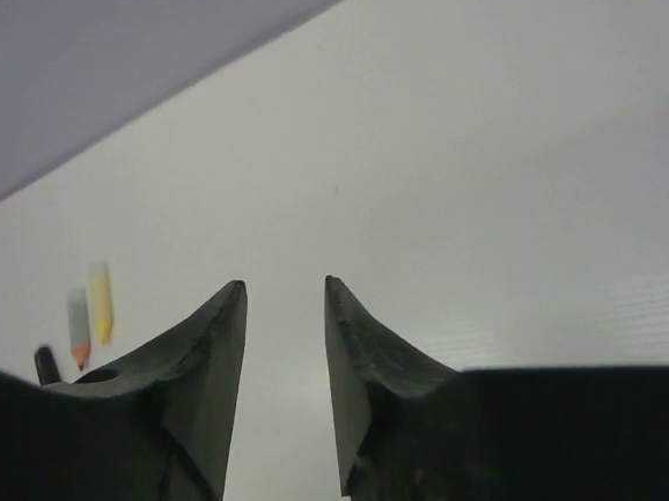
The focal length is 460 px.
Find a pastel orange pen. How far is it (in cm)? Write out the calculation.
Pixel: (75, 296)
Edge pixels: (75, 289), (82, 368)
Apparent size = sqrt((82 - 75)**2 + (368 - 289)**2) = 79 px
Real size ~ 9.9 cm
Distance = focal length * real size / apparent size = 460 * 9.9 / 79 = 57.6 cm
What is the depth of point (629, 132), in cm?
28.4
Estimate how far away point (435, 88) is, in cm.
36.5
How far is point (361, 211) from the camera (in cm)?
37.6
